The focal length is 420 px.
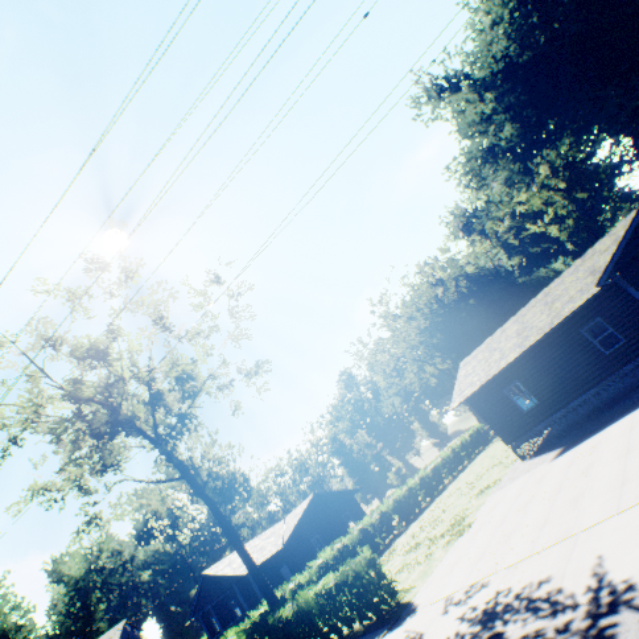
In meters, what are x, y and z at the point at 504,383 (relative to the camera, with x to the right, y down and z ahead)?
(10.35, 3.68, 24.29)

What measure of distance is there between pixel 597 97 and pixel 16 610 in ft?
354

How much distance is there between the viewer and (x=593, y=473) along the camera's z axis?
13.7 m

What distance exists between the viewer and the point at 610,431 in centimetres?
1703

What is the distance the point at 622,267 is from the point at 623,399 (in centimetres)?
667

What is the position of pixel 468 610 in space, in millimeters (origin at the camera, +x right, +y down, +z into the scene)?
(3622, 7192, 10339)

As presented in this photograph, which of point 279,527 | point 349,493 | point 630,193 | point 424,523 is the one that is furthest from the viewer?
point 630,193

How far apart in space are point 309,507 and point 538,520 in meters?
29.8

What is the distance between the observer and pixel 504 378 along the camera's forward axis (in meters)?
24.3

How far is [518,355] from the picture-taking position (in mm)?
22586

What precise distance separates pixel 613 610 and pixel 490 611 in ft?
11.3

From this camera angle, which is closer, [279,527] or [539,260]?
[279,527]

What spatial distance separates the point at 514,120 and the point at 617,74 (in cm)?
872

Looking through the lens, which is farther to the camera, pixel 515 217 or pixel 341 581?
pixel 515 217

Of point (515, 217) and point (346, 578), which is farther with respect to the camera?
point (515, 217)

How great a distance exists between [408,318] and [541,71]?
25.6 m

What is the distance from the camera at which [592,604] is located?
7.27 m

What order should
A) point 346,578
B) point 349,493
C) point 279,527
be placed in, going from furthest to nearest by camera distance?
point 349,493, point 279,527, point 346,578

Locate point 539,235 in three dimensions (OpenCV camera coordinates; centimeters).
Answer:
(2922, -1104, 5889)

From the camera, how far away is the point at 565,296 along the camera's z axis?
2322cm

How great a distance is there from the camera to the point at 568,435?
72.3ft

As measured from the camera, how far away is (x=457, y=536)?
60.0 ft

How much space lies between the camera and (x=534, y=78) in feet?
133
